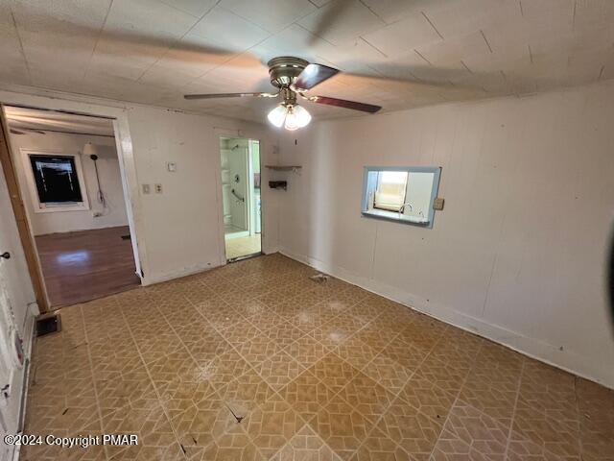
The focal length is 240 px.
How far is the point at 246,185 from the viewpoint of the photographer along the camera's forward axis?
5430mm

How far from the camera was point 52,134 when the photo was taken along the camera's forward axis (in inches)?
194

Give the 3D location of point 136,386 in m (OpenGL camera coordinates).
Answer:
(-1.18, -1.08, -1.64)

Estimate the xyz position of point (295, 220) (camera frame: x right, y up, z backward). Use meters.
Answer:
(-0.19, 0.17, -3.97)

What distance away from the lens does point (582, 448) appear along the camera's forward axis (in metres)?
1.34

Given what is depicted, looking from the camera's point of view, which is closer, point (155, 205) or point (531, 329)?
point (531, 329)

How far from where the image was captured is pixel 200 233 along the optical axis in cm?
347

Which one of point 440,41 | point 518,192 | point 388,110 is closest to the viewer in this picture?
point 440,41

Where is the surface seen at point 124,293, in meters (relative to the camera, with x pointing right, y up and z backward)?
(-2.20, -0.75, -2.83)

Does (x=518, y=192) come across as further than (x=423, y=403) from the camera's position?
Yes

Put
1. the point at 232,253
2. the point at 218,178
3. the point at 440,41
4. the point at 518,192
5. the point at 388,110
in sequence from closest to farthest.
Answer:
the point at 440,41 → the point at 518,192 → the point at 388,110 → the point at 218,178 → the point at 232,253

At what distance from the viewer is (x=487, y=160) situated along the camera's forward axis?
2088 mm

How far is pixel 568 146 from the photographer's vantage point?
1.74 metres

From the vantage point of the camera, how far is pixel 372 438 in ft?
4.46

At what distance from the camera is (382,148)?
2.75 metres

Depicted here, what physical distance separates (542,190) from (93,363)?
3.77 metres

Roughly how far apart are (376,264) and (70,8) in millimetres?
3081

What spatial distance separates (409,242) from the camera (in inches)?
106

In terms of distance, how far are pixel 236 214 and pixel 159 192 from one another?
9.60 ft

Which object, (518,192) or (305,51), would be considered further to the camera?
(518,192)

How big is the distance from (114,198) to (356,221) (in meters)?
6.11

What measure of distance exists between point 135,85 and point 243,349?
96.9 inches

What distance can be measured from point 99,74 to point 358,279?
3.26 m
